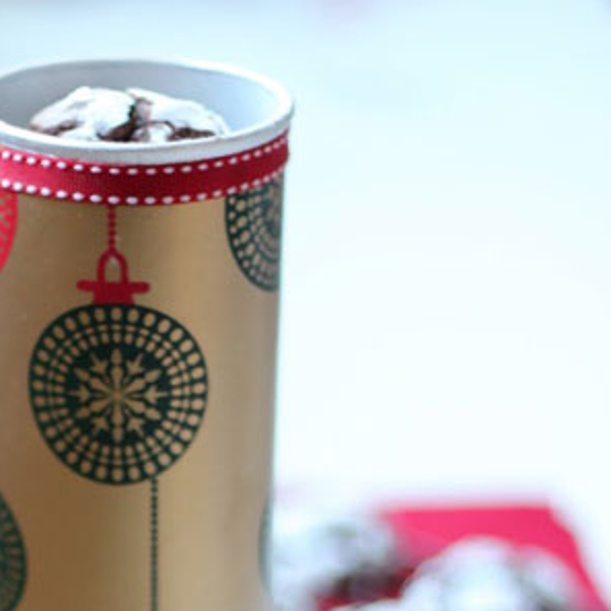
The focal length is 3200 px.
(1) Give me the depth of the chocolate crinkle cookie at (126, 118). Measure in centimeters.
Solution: about 78.3 cm
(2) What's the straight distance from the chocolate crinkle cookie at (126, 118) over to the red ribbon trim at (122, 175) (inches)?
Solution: about 1.2 in
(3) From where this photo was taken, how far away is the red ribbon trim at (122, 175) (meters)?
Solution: about 0.756 m
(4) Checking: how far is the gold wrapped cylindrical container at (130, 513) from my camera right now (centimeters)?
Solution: about 79.2 cm
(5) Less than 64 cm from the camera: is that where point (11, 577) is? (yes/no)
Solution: no
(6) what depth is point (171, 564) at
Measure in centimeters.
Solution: about 80.0 cm
